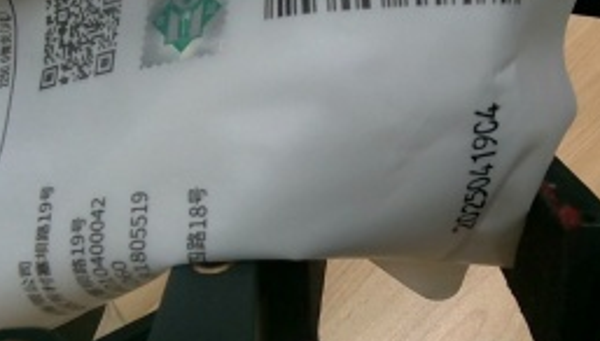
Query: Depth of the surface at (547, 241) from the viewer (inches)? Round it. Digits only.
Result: 3
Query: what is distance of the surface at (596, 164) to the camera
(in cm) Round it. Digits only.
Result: 24
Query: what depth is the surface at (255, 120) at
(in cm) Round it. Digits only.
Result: 6
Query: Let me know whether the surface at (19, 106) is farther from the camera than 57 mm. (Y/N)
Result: Y.
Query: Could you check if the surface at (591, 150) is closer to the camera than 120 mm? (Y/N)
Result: N.
